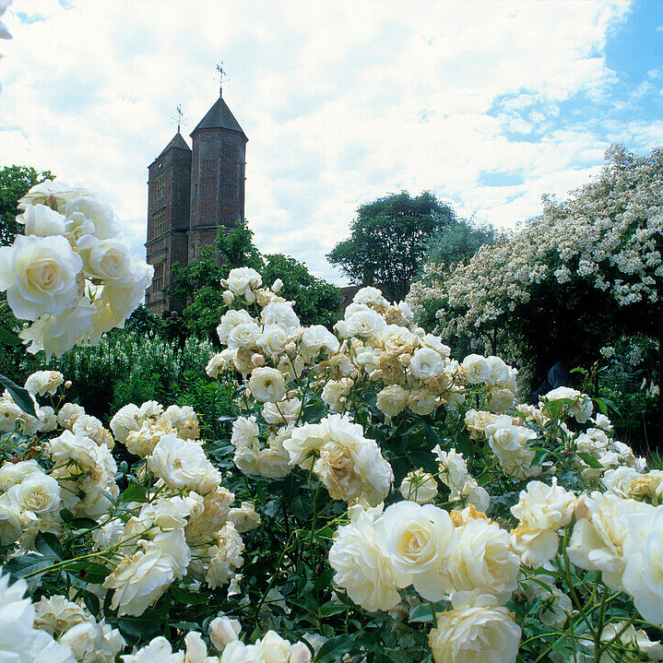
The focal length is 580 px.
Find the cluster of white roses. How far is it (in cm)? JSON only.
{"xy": [66, 269], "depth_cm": 65.7}
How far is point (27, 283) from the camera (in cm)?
65.7
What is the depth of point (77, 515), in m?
0.782
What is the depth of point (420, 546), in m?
0.663
